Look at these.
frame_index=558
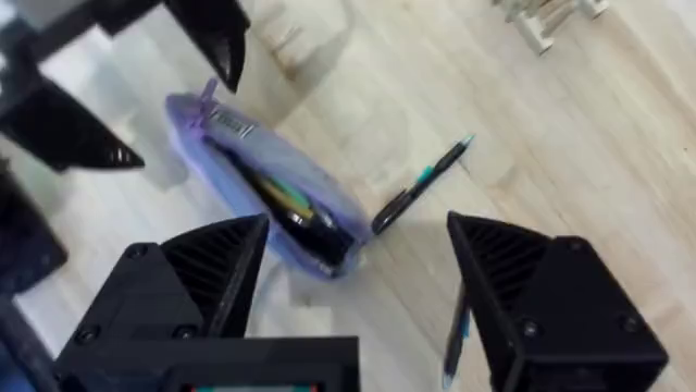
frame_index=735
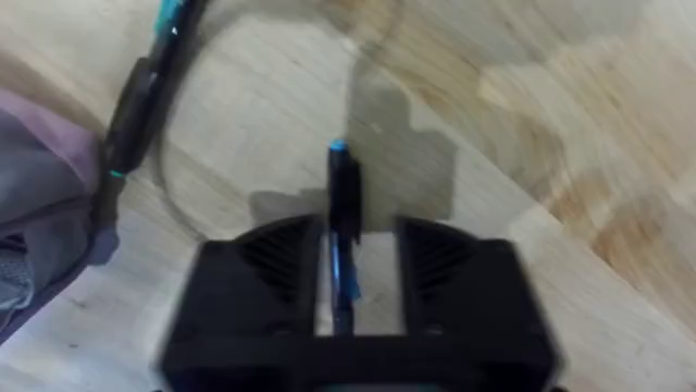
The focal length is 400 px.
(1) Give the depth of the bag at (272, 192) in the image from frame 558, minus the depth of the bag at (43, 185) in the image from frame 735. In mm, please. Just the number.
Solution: 203
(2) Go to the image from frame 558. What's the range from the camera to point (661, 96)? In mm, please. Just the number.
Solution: 410
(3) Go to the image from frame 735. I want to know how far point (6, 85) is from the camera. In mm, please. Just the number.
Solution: 178
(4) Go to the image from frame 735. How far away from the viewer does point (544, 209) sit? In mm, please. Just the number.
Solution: 205
